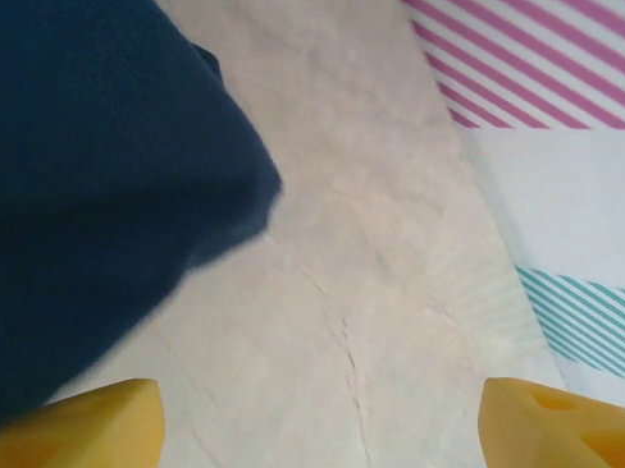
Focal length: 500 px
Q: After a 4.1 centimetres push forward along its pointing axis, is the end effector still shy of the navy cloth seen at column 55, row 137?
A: No.
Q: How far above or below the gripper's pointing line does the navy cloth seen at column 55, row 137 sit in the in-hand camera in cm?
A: Up: 4.5 centimetres.
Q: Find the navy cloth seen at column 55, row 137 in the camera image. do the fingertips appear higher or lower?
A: Lower.
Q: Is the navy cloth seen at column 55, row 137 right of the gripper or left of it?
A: Left.
